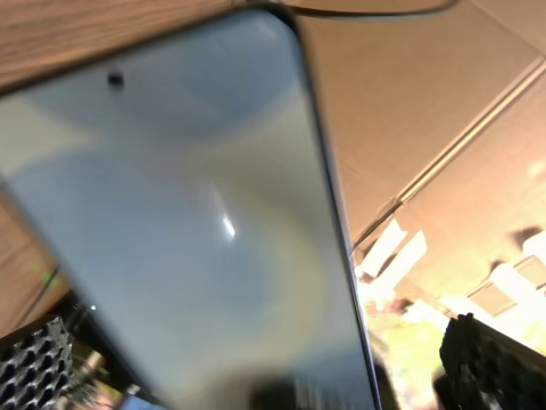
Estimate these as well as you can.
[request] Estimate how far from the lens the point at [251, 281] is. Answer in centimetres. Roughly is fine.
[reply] 11 centimetres.
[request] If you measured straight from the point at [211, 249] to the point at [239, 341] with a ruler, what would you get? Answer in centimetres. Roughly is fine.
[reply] 4 centimetres.
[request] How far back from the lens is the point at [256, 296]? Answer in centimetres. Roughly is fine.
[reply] 11 centimetres.
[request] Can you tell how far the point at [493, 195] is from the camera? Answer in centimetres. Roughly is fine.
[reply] 86 centimetres.
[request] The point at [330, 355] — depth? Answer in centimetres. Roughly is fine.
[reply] 13 centimetres.
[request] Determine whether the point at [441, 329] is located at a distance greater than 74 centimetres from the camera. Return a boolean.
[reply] True
